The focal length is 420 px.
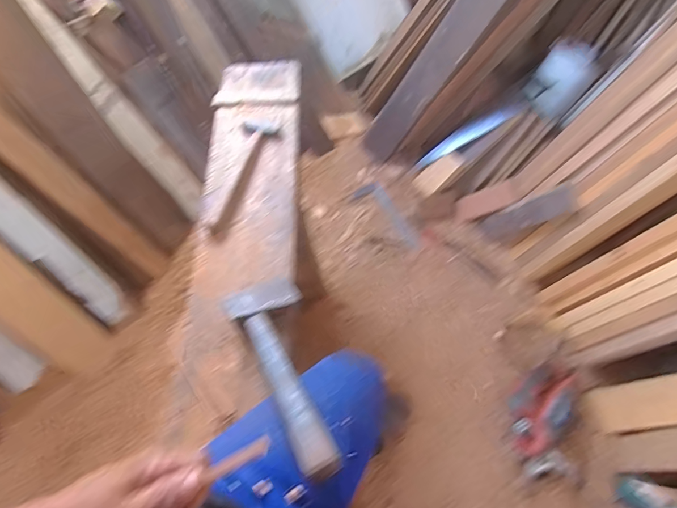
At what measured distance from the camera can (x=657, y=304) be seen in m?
1.008

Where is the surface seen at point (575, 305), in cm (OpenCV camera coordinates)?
(69.6, 15.1, 122.9)

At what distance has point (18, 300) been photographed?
0.887 metres

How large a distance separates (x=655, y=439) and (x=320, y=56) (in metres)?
1.645

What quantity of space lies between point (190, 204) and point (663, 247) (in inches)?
49.41

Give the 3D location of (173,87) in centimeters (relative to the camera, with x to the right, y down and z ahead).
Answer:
(-46.9, -47.4, 118.9)

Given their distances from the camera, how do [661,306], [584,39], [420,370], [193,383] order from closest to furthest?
[193,383], [661,306], [420,370], [584,39]

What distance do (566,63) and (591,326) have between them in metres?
0.800

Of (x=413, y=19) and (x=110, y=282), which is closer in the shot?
(x=110, y=282)

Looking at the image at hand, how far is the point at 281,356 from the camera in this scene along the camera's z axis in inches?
23.67

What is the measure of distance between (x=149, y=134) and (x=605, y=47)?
1.469 metres

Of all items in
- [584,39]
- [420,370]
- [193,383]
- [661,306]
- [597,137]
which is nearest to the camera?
[193,383]

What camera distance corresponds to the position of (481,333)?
51.75 inches

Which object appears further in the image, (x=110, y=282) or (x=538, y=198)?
(x=538, y=198)

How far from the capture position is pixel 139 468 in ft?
1.110

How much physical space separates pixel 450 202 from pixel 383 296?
0.423 m

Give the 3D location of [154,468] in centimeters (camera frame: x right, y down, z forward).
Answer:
(-15.0, 17.5, 34.1)

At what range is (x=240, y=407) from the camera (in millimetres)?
631

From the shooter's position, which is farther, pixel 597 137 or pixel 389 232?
pixel 389 232

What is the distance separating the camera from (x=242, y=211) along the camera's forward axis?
2.644 ft

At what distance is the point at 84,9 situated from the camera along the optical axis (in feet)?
3.319

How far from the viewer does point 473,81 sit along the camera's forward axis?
1390 millimetres

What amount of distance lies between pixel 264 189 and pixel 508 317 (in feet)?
2.962
